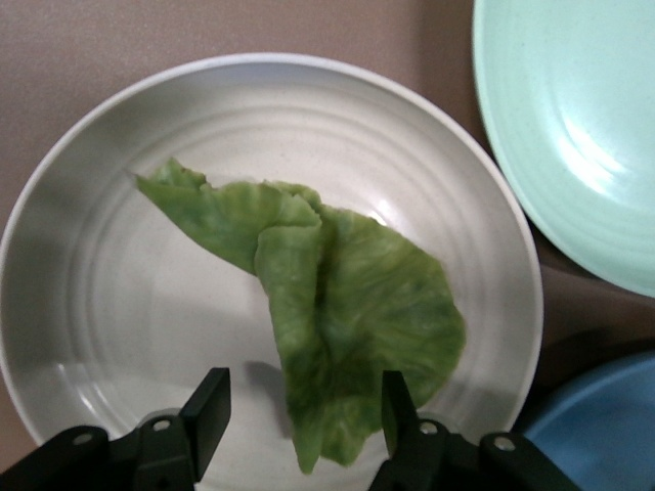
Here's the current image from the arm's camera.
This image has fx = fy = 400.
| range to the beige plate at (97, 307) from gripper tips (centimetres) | 9.1 |
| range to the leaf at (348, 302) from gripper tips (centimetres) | 4.8 |
